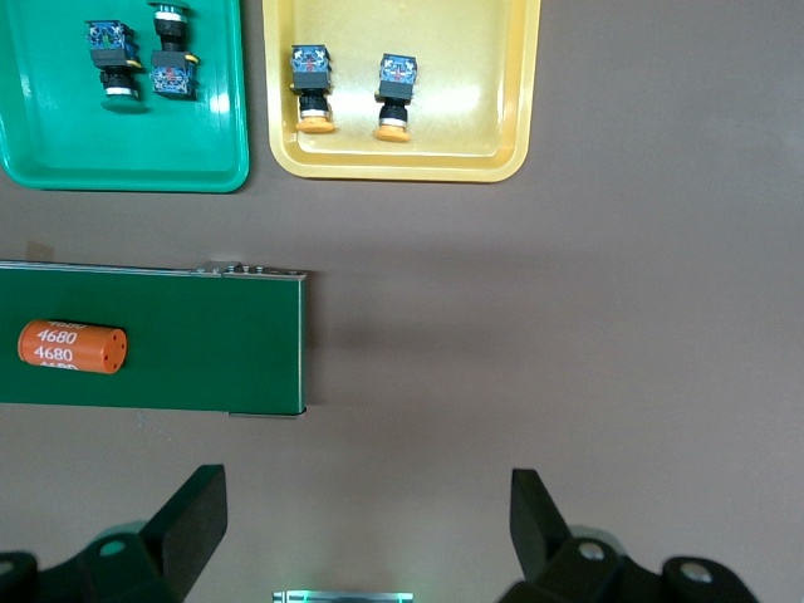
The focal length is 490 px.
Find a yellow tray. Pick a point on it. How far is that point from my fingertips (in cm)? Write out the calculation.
Where the fingertips would meet: pixel (373, 480), depth ≈ 16.4 cm
Yellow tray: pixel (472, 47), depth ≈ 49.8 cm
Ahead = object depth − fingertip depth = 49.8 − 16.4 = 33.4 cm
Right of the fingertips ≈ 8.1 cm
Down from the fingertips ≈ -32.4 cm
Straight-line distance = √(ahead² + right² + down²) = √(33.4² + 8.1² + (-32.4)²) = 47.2 cm
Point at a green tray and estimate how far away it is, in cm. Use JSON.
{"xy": [216, 336], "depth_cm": 50.3}
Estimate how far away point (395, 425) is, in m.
0.613
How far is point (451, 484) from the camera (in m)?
0.638
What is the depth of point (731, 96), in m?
0.517
